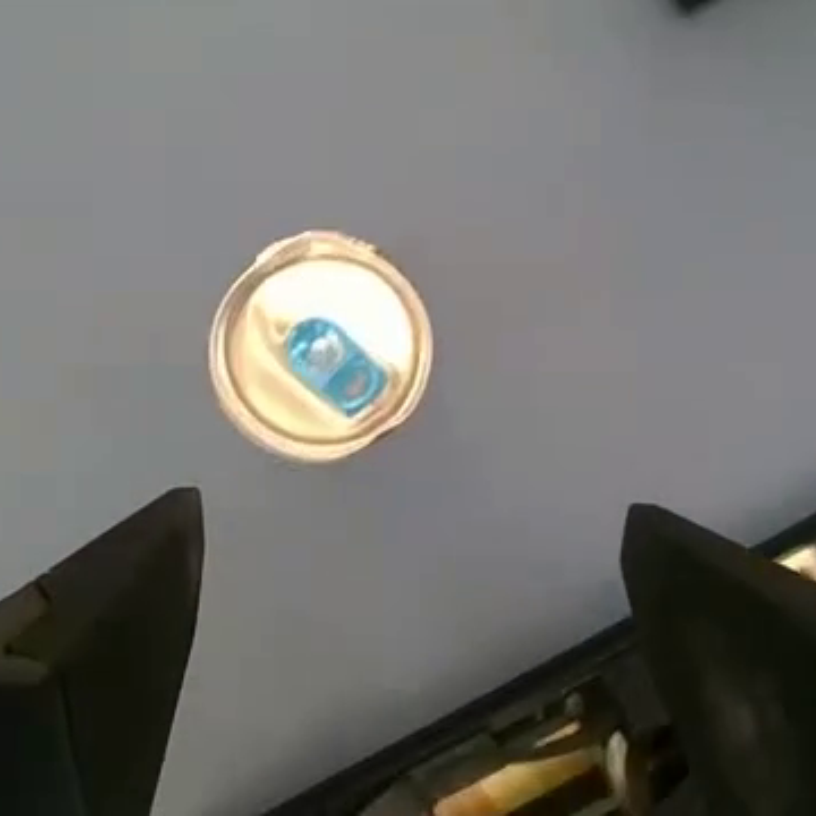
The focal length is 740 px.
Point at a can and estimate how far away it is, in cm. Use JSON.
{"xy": [318, 329], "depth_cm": 16.8}
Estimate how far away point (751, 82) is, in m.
0.28
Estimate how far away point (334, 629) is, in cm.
32.1
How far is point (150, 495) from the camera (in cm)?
31.6
